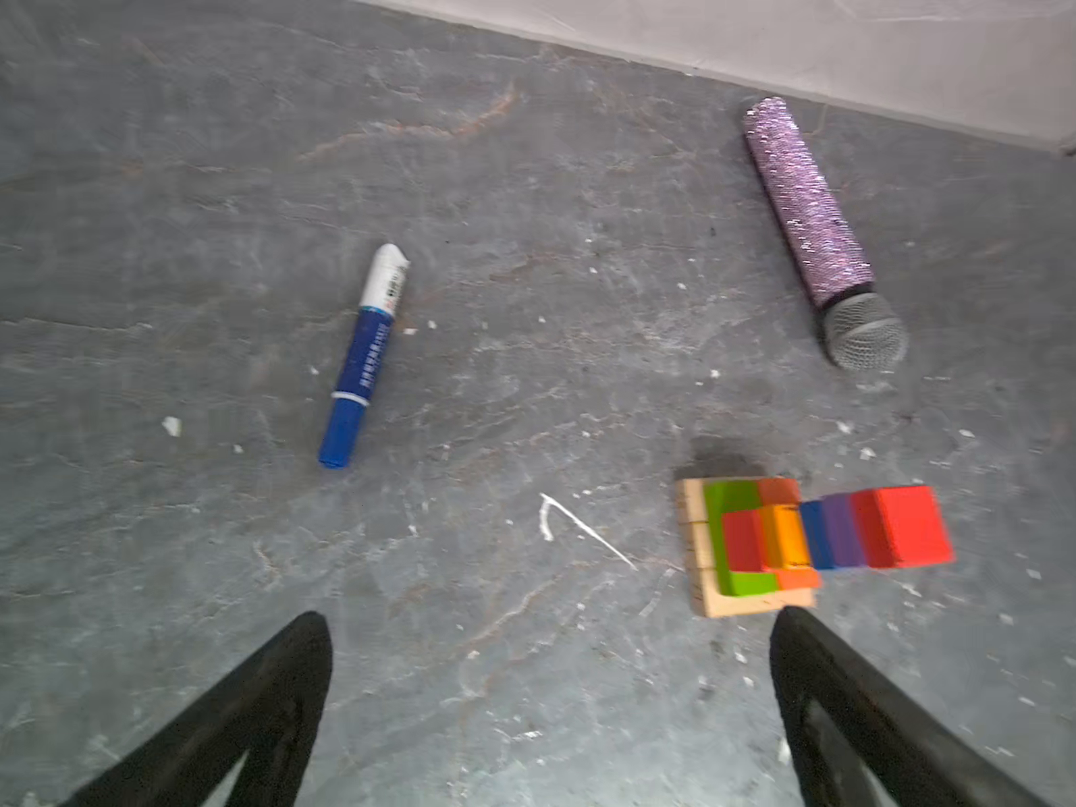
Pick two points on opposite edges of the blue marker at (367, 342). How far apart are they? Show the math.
Real size ≈ 12.9 cm
Endpoints: (330, 468), (396, 246)
Apparent size = sqrt((396 - 330)^2 + (468 - 246)^2) = 232 px
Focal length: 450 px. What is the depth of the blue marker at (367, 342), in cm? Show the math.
Depth = focal length * real size / apparent size = 450 * 12.9 / 232 = 25.0 cm
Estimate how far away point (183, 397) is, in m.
0.243
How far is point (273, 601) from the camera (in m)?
0.224
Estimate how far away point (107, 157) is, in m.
0.275
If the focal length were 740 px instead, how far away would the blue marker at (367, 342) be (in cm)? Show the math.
Depth = focal length * real size / apparent size = 740 * 12.9 / 232 = 41.1 cm
